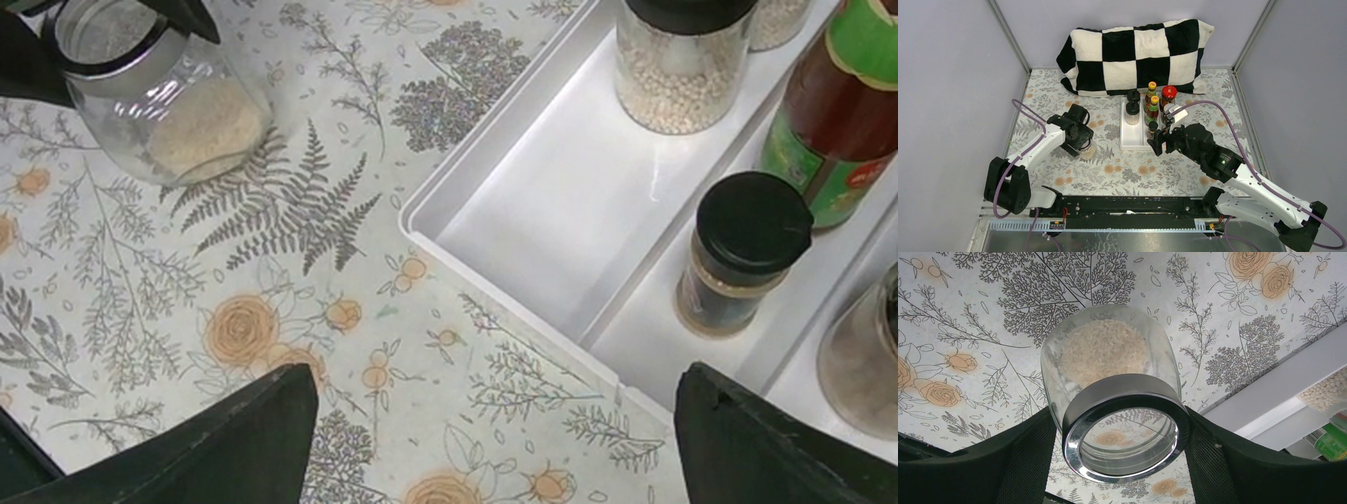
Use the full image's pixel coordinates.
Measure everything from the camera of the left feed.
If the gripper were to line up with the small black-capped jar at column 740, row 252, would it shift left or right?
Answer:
right
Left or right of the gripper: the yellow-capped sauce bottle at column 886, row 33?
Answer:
right
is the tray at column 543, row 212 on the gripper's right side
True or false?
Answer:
true
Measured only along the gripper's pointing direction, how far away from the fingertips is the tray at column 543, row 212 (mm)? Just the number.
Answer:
209
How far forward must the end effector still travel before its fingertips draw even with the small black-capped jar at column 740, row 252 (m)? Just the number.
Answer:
0.106
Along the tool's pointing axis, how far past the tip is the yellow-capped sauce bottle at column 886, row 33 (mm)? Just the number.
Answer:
140
